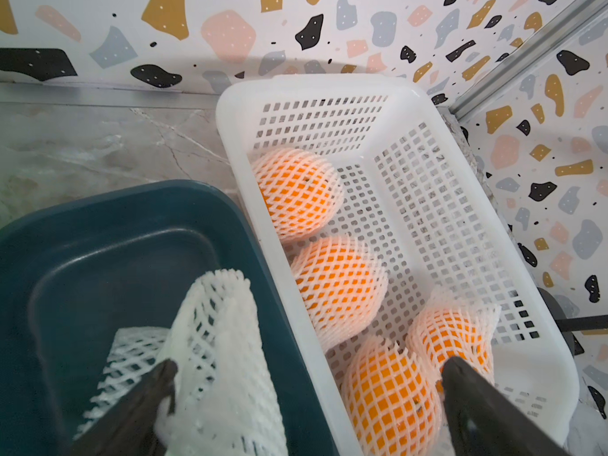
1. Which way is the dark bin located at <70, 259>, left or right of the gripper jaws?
left
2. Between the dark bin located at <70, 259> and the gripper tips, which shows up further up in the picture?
the dark bin located at <70, 259>
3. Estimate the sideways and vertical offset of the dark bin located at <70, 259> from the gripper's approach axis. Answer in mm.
173mm to the left / 44mm down
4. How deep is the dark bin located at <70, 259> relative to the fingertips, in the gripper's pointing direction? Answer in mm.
roughly 116mm
